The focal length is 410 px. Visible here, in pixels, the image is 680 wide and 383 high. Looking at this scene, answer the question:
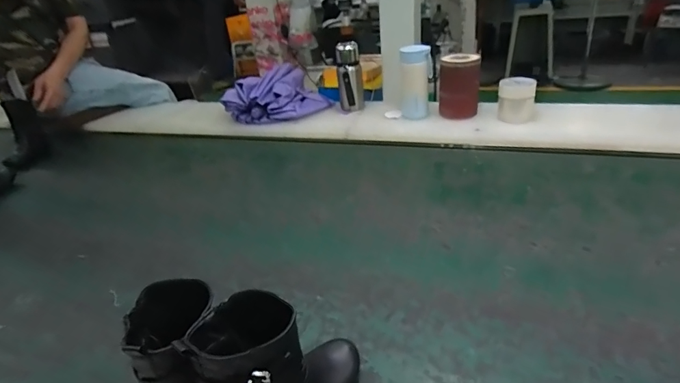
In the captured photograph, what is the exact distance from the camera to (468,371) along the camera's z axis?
0.49 metres

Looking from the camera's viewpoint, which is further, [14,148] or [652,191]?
[14,148]

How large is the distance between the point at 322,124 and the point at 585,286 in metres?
0.80

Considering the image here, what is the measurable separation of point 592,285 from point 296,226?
48.0 cm

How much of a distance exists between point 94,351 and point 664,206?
939 mm

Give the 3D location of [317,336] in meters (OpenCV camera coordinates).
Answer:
(-0.032, 0.200, 0.570)

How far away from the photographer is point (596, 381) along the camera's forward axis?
18.18 inches

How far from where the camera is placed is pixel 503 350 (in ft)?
1.69

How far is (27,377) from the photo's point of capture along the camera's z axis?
537mm

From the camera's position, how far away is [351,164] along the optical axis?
997 mm

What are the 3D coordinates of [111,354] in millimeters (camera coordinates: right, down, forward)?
(-293, 210, 531)

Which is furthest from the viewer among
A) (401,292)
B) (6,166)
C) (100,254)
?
(6,166)

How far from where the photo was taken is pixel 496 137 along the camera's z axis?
1020mm

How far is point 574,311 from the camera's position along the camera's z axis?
21.55 inches

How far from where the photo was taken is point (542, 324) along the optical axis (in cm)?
53.8

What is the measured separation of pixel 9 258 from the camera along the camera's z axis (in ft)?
3.32

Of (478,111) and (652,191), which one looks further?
(478,111)

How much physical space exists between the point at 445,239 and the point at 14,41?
1398 millimetres

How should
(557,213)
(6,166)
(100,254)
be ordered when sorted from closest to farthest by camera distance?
1. (557,213)
2. (100,254)
3. (6,166)

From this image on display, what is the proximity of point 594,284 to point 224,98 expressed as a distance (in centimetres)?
103.9

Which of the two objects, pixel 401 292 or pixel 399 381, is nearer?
pixel 399 381

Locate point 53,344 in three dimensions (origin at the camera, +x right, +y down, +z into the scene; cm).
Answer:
(-39.4, 21.0, 56.8)

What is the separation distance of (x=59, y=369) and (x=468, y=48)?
194.4 cm
